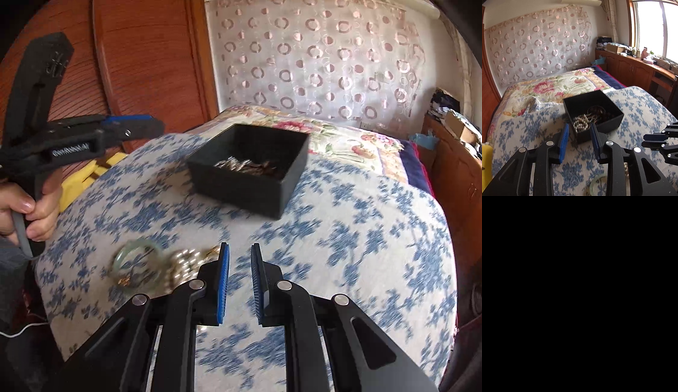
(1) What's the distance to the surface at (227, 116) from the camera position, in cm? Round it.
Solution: Roughly 123 centimeters
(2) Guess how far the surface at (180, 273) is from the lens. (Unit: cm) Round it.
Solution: Roughly 17 centimeters
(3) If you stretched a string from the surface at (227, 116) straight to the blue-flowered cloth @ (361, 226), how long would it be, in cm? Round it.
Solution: Roughly 126 centimeters
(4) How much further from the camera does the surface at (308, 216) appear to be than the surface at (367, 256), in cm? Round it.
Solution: Roughly 5 centimeters
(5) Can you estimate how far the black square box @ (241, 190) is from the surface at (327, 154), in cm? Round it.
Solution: Roughly 78 centimeters
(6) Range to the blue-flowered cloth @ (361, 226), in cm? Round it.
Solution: Roughly 19 centimeters
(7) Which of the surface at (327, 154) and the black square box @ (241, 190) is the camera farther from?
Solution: The surface at (327, 154)
